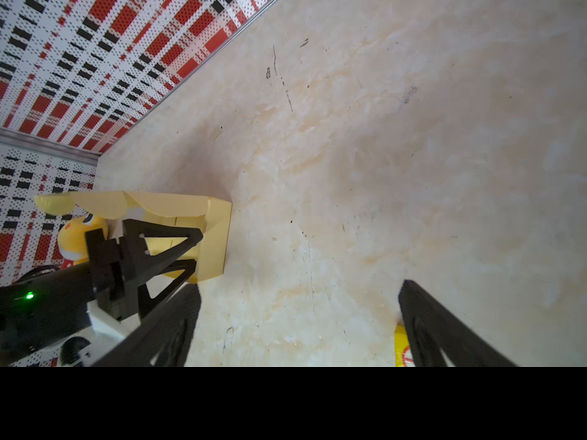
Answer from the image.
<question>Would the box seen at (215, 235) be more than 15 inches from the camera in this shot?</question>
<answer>No</answer>
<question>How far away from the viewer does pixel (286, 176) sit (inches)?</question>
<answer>The depth is 11.3 inches.</answer>
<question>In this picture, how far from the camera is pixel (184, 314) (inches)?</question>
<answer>Depth: 3.3 inches.</answer>
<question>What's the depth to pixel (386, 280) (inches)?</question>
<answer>Approximately 7.8 inches.</answer>
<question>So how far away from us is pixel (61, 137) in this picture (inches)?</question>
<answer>Its depth is about 26.0 inches.</answer>
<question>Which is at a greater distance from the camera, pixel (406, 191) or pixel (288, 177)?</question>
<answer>Pixel (288, 177) is farther.</answer>
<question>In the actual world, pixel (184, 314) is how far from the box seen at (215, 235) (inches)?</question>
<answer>~9.2 inches</answer>
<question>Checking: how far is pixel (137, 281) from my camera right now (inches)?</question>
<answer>That's 7.6 inches.</answer>
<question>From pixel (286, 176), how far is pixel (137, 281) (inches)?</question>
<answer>I'd say 7.5 inches.</answer>
